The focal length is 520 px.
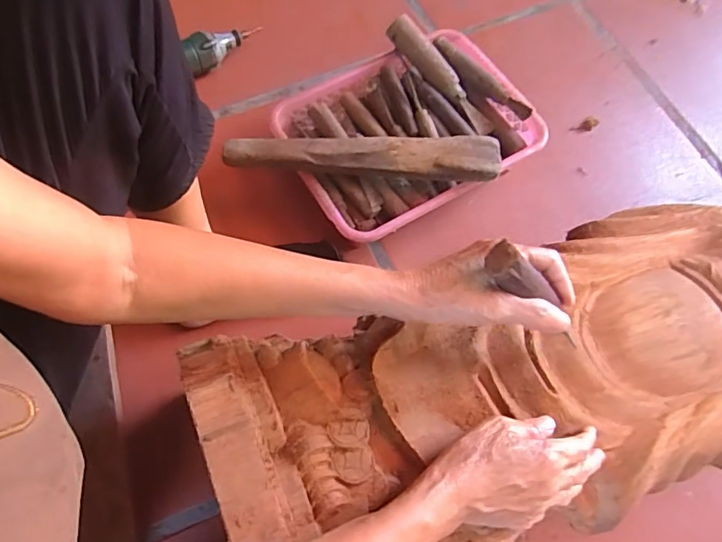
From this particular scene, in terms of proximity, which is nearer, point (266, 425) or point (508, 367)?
point (266, 425)

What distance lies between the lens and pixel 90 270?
308 mm

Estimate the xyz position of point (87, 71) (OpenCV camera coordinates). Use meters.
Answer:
(-0.170, -0.124, 0.303)

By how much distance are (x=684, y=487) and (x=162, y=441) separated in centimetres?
61.3

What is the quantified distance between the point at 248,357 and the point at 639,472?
35.9 centimetres

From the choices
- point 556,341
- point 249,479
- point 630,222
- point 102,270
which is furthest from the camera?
point 630,222

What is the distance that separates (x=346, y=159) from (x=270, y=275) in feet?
0.948

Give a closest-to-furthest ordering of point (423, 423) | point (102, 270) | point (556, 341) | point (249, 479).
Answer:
point (102, 270)
point (249, 479)
point (423, 423)
point (556, 341)

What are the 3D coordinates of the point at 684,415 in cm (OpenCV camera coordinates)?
(28.8, 13.1, 51.0)

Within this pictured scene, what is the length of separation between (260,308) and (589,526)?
375 millimetres

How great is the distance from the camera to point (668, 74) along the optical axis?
2.970 feet

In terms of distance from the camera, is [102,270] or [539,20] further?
[539,20]

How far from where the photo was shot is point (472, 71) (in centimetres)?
74.0

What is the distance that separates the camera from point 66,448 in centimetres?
26.2

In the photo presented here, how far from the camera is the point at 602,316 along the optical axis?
534 mm

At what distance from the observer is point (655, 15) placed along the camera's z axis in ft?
3.099

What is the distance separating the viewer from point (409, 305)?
0.406m

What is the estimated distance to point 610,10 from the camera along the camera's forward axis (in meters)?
0.944

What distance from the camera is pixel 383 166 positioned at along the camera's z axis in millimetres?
643

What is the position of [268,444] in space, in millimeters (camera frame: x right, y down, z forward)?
(-78, 143, 418)

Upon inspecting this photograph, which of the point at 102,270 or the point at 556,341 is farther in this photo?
the point at 556,341

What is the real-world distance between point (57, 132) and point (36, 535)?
9.29 inches

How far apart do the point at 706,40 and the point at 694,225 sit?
1.706 feet
